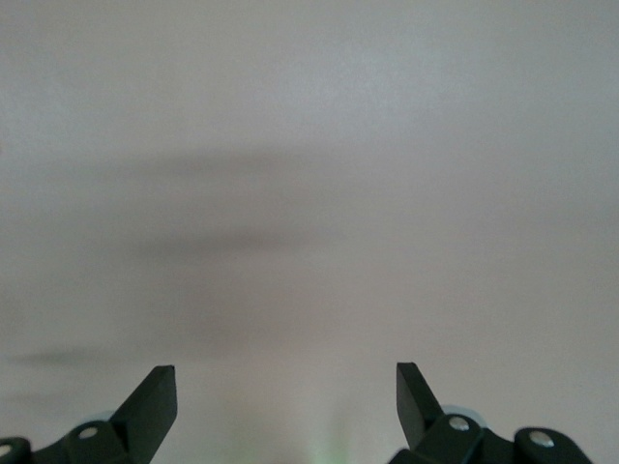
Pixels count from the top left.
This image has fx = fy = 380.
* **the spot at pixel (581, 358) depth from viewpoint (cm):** 61.1
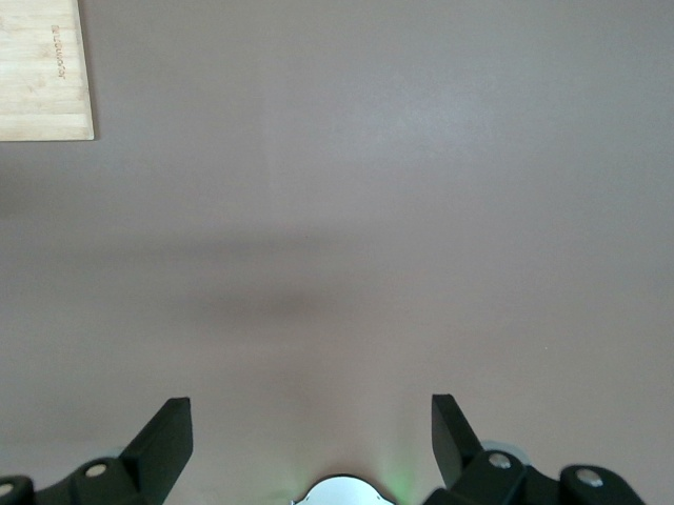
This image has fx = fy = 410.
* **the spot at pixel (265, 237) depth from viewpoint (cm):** 63.3
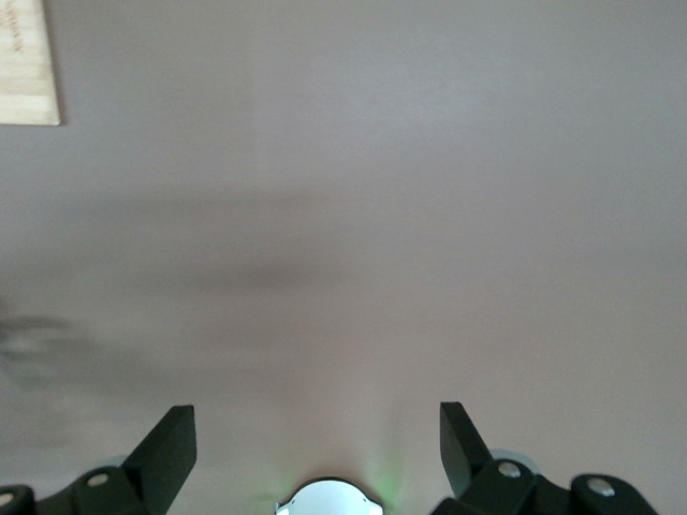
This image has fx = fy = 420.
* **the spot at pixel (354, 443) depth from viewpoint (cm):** 70.0
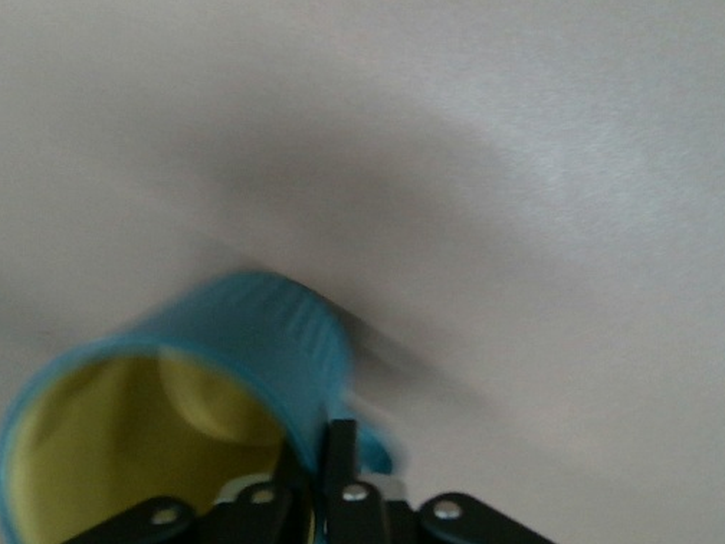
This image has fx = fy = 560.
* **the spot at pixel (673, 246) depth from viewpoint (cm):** 19.0
